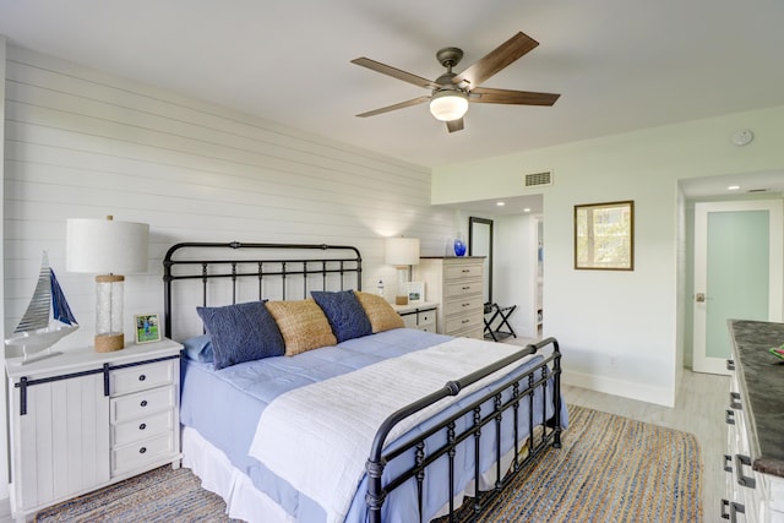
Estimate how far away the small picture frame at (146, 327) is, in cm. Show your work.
Opposite edges: (147, 313), (147, 342)
Physical span ~ 20.5 cm
Span in the image = 342 - 313 = 29 px
Focal length ~ 370 px
Depth = focal length * physical span / span in the image = 370 * 20.5 / 29 = 261.6 cm
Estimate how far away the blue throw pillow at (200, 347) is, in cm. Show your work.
Opposite edges: (184, 349), (212, 349)
Physical span ~ 19.2 cm
Span in the image = 212 - 184 = 28 px
Depth = focal length * physical span / span in the image = 370 * 19.2 / 28 = 253.7 cm
